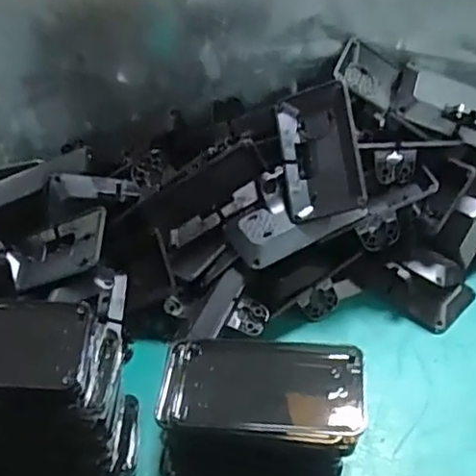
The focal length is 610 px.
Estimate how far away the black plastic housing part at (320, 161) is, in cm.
70.0
